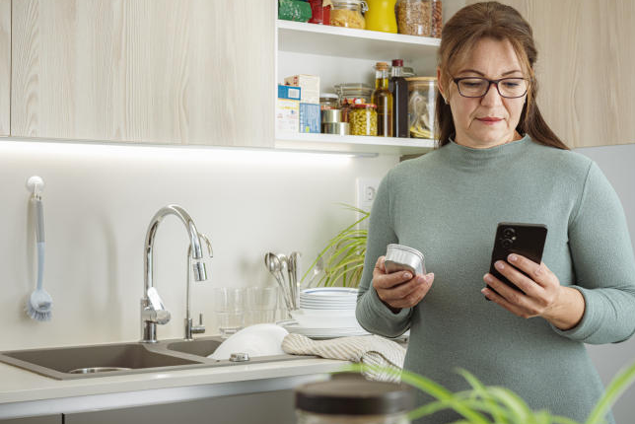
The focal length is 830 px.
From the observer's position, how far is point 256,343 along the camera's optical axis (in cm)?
223

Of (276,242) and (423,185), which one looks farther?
(276,242)

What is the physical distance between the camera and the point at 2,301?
2.28 meters

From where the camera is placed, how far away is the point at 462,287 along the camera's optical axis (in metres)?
1.50

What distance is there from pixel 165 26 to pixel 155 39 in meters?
0.05

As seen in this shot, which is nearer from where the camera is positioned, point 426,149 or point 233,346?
point 233,346

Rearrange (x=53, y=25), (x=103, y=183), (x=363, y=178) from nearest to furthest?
1. (x=53, y=25)
2. (x=103, y=183)
3. (x=363, y=178)

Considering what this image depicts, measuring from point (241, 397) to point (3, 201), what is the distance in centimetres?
90

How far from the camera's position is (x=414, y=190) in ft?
5.30

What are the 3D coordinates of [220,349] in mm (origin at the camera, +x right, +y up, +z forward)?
(-263, -372, 2245)

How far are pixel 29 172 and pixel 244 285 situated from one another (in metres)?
0.76

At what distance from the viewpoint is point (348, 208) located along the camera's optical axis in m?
2.87

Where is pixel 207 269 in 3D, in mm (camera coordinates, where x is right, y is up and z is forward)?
(-343, -179, 2572)

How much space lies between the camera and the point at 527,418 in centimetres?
55

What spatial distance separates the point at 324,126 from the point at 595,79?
85cm

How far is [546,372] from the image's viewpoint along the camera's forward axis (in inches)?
56.6

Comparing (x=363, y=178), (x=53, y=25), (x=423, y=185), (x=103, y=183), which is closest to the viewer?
(x=423, y=185)

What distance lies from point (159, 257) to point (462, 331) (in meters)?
1.28

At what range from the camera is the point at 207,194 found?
261cm

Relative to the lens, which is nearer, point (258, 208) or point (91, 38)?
point (91, 38)

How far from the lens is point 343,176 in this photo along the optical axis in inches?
113

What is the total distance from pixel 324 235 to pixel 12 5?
1.27 m

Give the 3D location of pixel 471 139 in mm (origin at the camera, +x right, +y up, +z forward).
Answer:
(293, 138, 1574)
